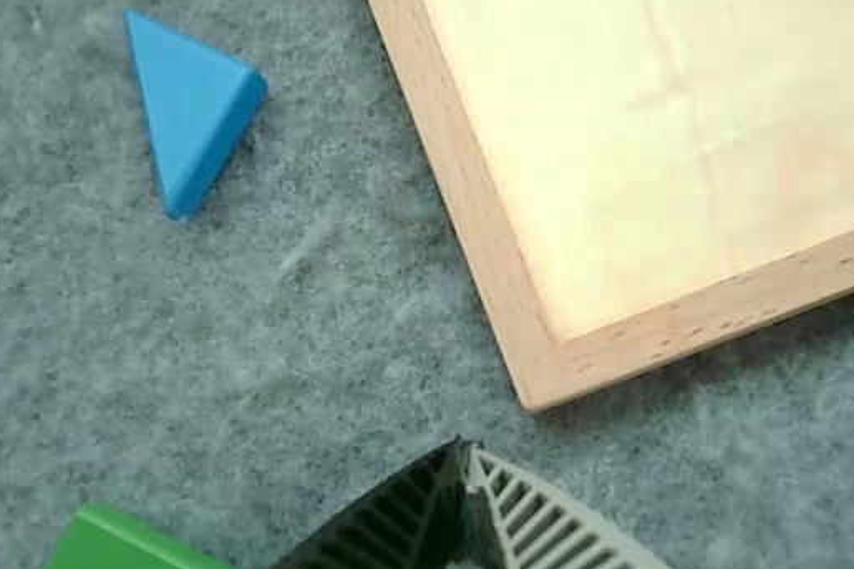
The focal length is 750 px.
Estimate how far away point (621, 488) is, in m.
0.13
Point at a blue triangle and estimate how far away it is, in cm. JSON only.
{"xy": [186, 103], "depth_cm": 15.0}
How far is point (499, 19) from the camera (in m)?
0.15
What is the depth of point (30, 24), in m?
0.17
